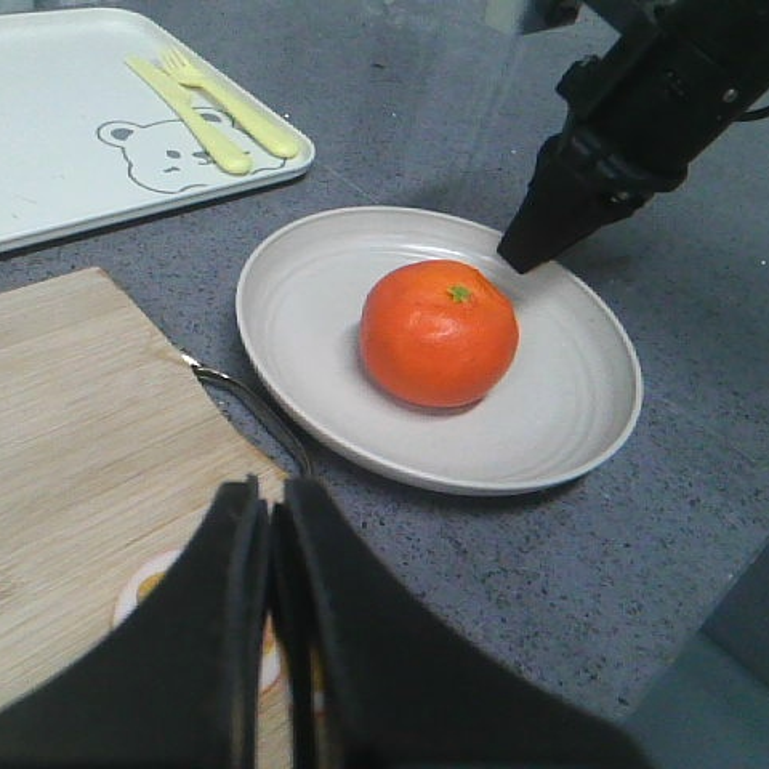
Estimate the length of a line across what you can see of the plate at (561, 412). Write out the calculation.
Physical size ≈ 19.3 cm
Opposite edges: (237, 285), (637, 418)
Size in the image = √((637 - 237)² + (418 - 285)²) = 422 px
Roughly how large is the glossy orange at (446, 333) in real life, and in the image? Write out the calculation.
Physical size ≈ 7.3 cm
Opposite edges: (359, 333), (518, 333)
Size in the image = 518 - 359 = 159 px
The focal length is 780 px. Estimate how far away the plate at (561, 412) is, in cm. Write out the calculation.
Distance from the camera = focal length · physical size / size in the image = 780 · 19.3 / 422 = 35.7 cm
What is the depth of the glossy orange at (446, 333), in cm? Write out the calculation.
Distance from the camera = focal length · physical size / size in the image = 780 · 7.3 / 159 = 35.8 cm
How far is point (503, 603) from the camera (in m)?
0.30
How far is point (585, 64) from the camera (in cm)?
38.0
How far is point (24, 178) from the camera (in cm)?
46.0
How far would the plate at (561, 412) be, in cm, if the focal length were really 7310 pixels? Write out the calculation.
Distance from the camera = focal length · physical size / size in the image = 7310 · 19.3 / 422 = 334.3 cm
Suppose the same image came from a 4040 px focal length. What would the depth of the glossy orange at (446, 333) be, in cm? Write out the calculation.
Distance from the camera = focal length · physical size / size in the image = 4040 · 7.3 / 159 = 185.5 cm
